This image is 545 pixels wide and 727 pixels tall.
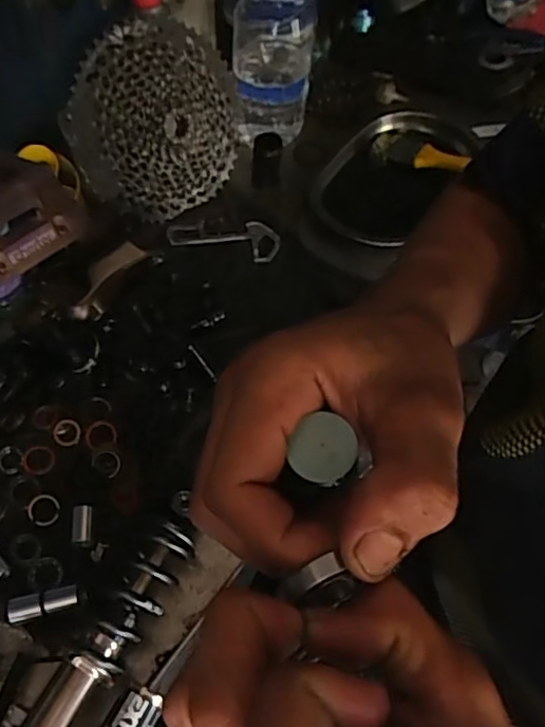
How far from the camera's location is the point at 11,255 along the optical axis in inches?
12.60

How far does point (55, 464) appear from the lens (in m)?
0.542

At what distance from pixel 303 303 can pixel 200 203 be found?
18.6 centimetres

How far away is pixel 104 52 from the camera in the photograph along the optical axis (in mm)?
609

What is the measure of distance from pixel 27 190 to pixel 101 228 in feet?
1.061

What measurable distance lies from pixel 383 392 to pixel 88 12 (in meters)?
0.551

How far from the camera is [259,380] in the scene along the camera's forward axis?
199 millimetres

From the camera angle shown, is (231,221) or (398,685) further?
(231,221)

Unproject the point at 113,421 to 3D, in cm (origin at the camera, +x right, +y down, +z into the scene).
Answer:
(-15.3, 5.5, 56.6)

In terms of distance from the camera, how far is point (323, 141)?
30.78 inches

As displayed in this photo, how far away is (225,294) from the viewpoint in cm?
64.0

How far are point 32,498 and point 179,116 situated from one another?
16.06 inches

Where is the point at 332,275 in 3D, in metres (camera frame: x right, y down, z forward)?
(0.059, -0.092, 0.663)

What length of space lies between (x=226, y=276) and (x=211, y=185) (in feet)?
0.430

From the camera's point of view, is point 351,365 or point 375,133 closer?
point 351,365

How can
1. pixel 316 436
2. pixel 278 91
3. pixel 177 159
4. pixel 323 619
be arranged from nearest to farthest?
pixel 323 619, pixel 316 436, pixel 177 159, pixel 278 91

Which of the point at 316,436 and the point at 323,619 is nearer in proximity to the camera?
the point at 323,619

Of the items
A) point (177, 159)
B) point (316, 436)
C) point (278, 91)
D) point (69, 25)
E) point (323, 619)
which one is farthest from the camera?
point (278, 91)

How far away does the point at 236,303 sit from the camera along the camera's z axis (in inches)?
25.04

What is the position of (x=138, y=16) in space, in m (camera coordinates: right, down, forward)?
(-0.139, -0.351, 0.626)

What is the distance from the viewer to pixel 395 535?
0.181m

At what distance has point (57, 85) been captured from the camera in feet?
2.105

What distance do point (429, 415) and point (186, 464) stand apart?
37.8 centimetres
